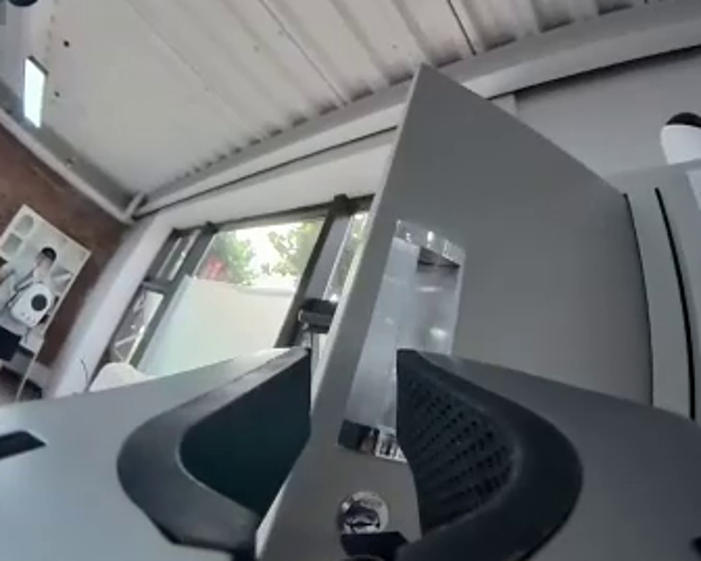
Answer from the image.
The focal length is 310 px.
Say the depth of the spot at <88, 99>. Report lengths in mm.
Depth: 2045 mm.
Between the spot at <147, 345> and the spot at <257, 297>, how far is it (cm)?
About 131.7 cm apart.
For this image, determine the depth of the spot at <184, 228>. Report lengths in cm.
About 335.0 cm from the camera.
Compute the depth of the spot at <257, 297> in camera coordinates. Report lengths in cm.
197.1 cm, roughly.
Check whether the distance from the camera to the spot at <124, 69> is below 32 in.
Nope.
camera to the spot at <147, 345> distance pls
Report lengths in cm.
About 247.5 cm.
